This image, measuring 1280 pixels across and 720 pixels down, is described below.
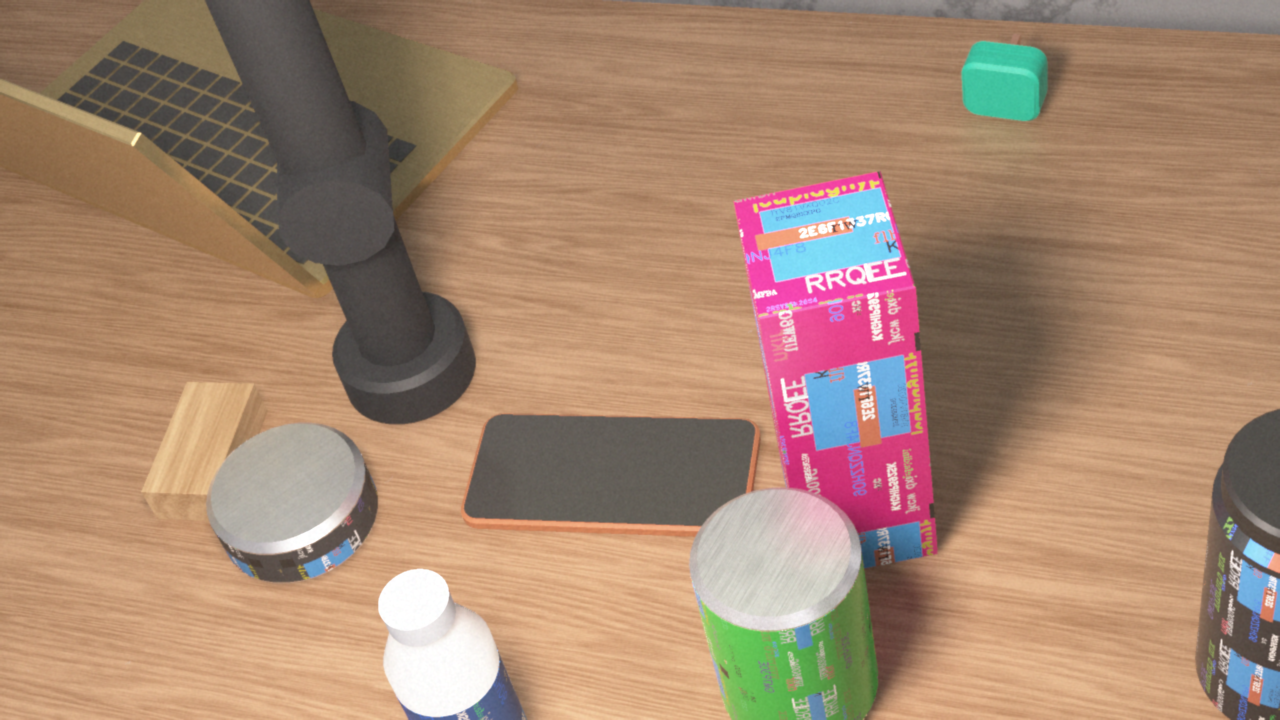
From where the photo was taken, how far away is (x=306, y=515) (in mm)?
952

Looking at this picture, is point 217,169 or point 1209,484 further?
point 217,169

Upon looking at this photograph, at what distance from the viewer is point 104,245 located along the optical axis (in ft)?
3.831

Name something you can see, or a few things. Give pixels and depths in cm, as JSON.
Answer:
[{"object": "can", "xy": [292, 502], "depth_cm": 95.9}, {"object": "bottle", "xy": [442, 654], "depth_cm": 78.9}]

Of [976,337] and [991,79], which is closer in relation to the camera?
[976,337]

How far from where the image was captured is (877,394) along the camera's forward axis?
819mm

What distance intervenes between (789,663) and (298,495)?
0.297 m

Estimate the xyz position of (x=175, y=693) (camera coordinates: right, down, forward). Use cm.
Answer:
(-23.3, 16.7, 93.7)

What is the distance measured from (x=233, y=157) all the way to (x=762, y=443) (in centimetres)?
41.8

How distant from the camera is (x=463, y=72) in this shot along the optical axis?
1.201 m

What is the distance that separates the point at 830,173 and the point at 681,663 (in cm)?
33.9

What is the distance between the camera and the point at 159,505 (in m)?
1.003

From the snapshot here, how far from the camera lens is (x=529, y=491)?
0.973m

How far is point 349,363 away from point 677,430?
0.605 feet

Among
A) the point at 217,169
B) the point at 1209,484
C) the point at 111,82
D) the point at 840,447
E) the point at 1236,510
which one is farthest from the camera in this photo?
the point at 111,82

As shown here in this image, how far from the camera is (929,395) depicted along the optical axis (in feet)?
3.217

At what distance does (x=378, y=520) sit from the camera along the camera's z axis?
38.88 inches

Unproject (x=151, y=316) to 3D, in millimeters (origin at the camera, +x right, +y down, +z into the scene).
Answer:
(-292, -26, 1119)
